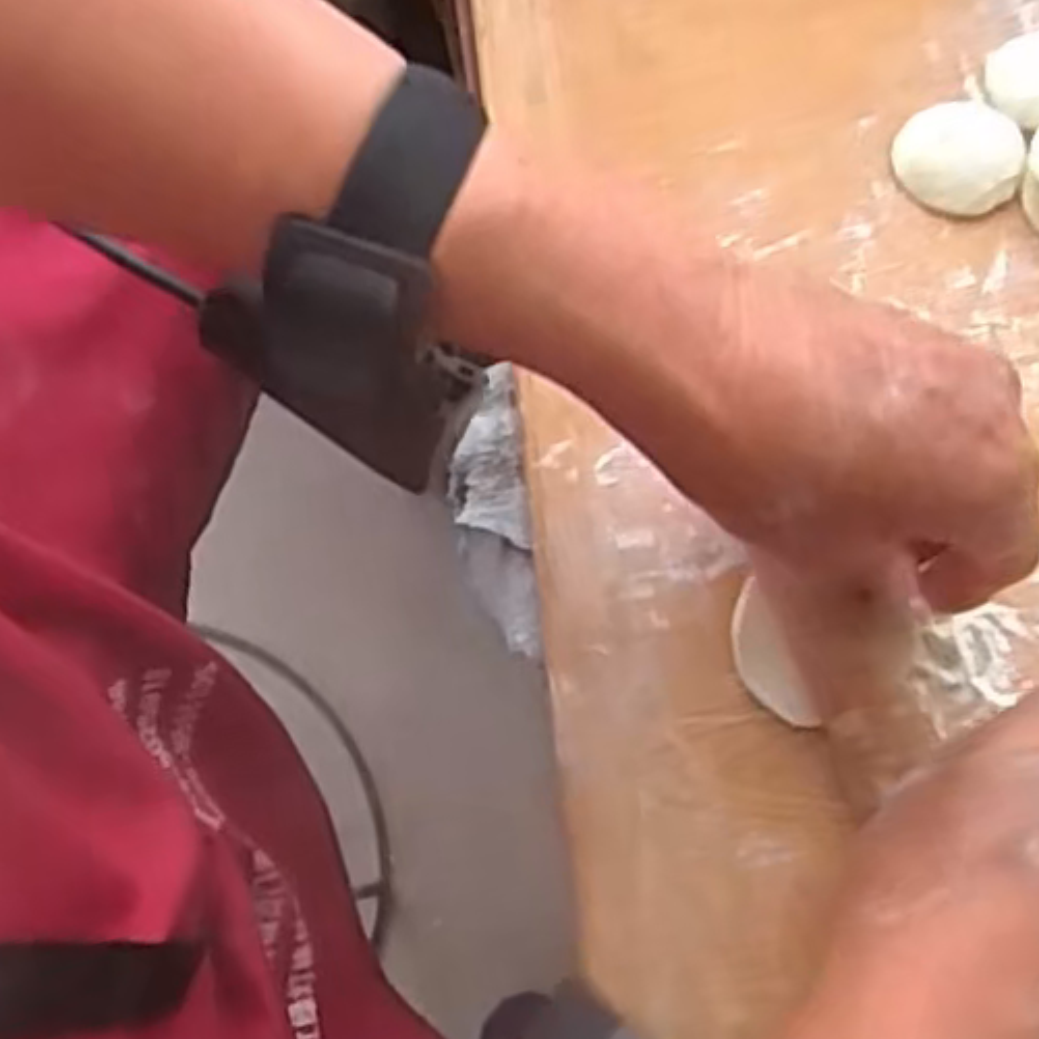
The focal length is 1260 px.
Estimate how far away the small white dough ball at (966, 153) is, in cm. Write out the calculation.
Endpoints: (889, 159), (1026, 159)
Actual span ≈ 4.5 cm
Apparent span = 1026 − 889 = 137 px
Distance from the camera = focal length × actual span / apparent span = 1260 × 4.5 / 137 = 41.4 cm
